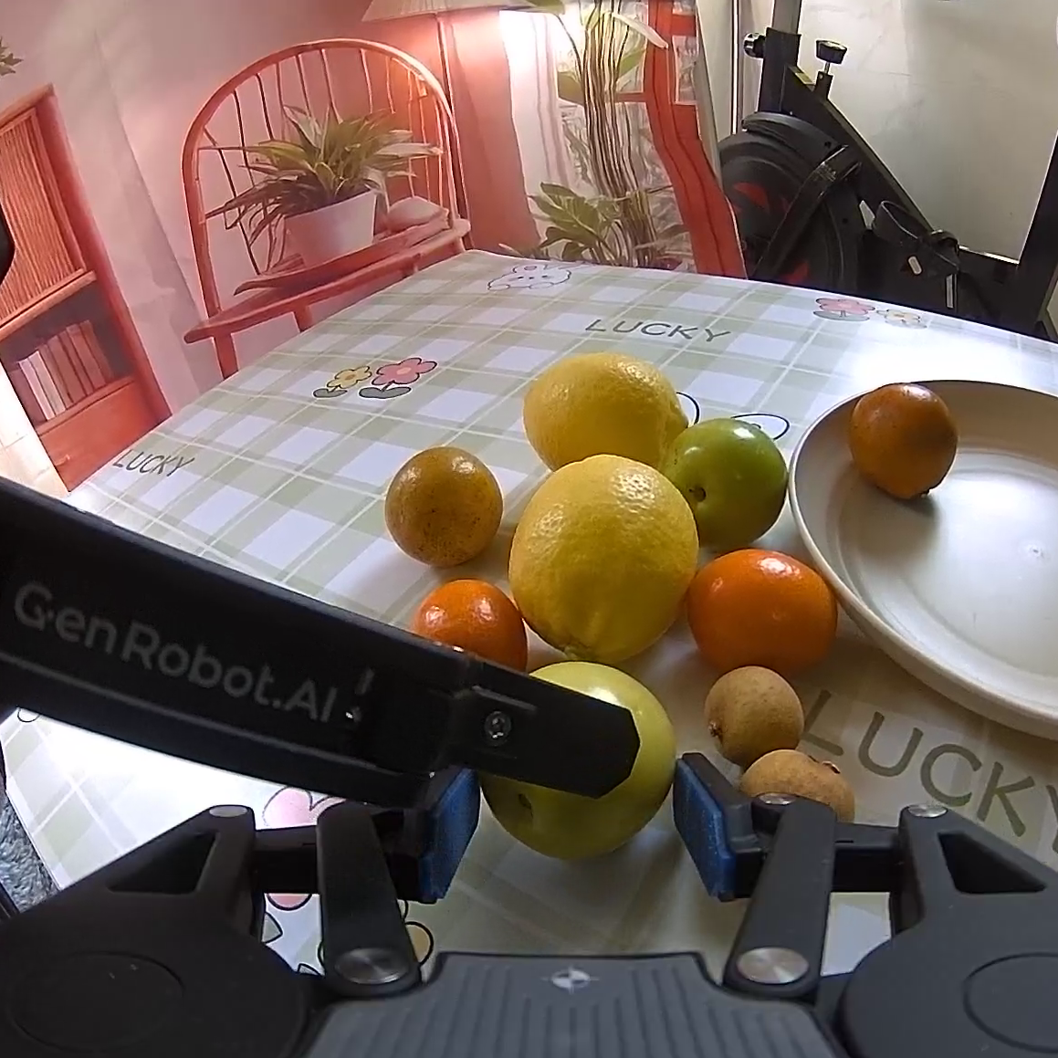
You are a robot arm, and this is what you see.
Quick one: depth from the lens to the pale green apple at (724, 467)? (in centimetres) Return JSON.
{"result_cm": 21.3}

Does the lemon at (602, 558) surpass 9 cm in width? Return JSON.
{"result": false}

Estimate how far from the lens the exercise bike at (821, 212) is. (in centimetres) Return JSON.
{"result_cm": 97.0}

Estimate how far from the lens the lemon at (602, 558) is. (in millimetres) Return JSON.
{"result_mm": 177}

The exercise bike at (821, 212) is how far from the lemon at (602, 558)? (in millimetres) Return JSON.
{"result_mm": 1115}

